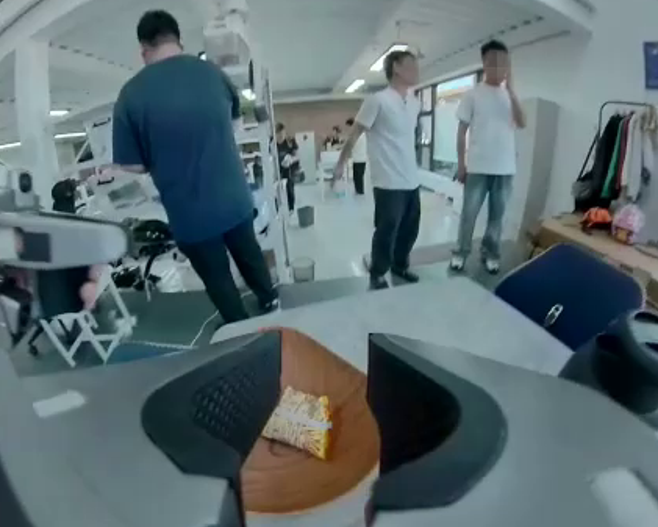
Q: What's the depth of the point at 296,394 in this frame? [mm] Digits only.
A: 314
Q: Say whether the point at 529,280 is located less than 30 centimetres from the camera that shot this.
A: No
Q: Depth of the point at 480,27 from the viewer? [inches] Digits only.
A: 73
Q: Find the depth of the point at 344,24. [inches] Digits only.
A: 82
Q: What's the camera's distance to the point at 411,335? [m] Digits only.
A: 0.45
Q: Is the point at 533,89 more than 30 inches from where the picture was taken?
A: Yes
